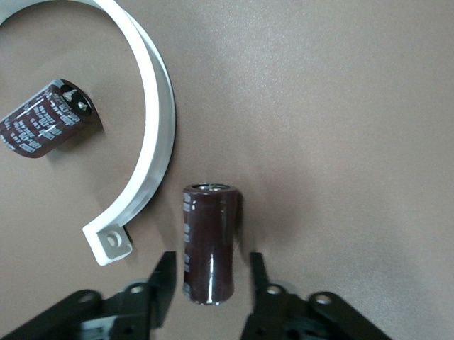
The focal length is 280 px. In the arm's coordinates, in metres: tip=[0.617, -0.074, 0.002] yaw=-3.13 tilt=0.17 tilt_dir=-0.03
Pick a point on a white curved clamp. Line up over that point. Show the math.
White curved clamp: pixel (104, 233)
Where the gripper would land: (212, 276)
Error right in the picture ≈ -0.063 m
Error up in the picture ≈ 0.027 m
Picture right, in the arm's axes = (cos(yaw), sin(yaw)) = (cos(-3.13), sin(-3.13)) = (-1.000, -0.012)
Picture up, in the arm's axes = (-sin(yaw), cos(yaw)) = (0.012, -1.000)
Move = error right · picture right + error up · picture up = -0.063 · (-1.000, -0.012) + 0.027 · (0.012, -1.000) = (0.063, -0.026) m
Target = tip + move = (0.617, -0.074) + (0.063, -0.026) = (0.680, -0.100) m
Distance to move = √(0.063² + (-0.026)²) = 0.068 m
Lined up already (within 0.02 m)? 0.068 ≥ 0.02, so no
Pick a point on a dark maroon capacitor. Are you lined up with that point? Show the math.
Dark maroon capacitor: pixel (210, 203)
Where the gripper would land: (212, 276)
Error right in the picture ≈ 0.005 m
Error up in the picture ≈ 0.048 m
Picture right, in the arm's axes = (cos(yaw), sin(yaw)) = (cos(-3.13), sin(-3.13)) = (-1.000, -0.012)
Picture up, in the arm's axes = (-sin(yaw), cos(yaw)) = (0.012, -1.000)
Move = error right · picture right + error up · picture up = 0.005 · (-1.000, -0.012) + 0.048 · (0.012, -1.000) = (-0.004, -0.048) m
Target = tip + move = (0.617, -0.074) + (-0.004, -0.048) = (0.613, -0.122) m
Distance to move = √((-0.004)² + (-0.048)²) = 0.048 m
Lined up (within 0.02 m)? 0.048 ≥ 0.02, so no
